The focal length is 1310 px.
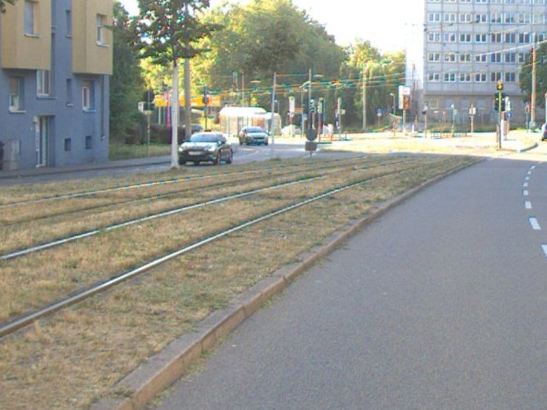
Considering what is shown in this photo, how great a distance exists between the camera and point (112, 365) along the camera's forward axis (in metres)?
7.92

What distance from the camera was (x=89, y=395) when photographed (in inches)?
276

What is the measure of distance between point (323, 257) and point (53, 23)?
4180cm

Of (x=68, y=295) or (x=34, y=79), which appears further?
(x=34, y=79)

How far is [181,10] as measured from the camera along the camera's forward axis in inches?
1642

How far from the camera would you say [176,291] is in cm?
1112

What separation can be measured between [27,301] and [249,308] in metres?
1.72

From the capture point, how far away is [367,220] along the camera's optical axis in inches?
834

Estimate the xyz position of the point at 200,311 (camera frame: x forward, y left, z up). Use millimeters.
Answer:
(10135, 544, -760)

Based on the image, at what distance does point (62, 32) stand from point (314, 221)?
38.6 meters

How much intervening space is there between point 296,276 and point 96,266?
1.96m

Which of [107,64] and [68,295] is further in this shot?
[107,64]

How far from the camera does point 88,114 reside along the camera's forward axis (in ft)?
194

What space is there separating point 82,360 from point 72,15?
165 feet

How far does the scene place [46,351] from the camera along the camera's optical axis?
841 cm

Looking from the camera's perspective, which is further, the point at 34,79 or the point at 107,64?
the point at 107,64

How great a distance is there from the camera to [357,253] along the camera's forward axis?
16189mm

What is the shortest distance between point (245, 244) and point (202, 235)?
841 millimetres

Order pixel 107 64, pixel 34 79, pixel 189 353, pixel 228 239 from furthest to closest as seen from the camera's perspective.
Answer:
pixel 107 64 > pixel 34 79 > pixel 228 239 > pixel 189 353

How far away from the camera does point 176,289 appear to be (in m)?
11.4

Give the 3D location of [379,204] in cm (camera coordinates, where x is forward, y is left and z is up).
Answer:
(2582, -208, 1)

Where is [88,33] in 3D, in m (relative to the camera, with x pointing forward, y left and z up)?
(57.24, 7.87, 7.03)

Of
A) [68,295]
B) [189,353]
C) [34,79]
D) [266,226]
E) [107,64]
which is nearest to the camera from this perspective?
[189,353]
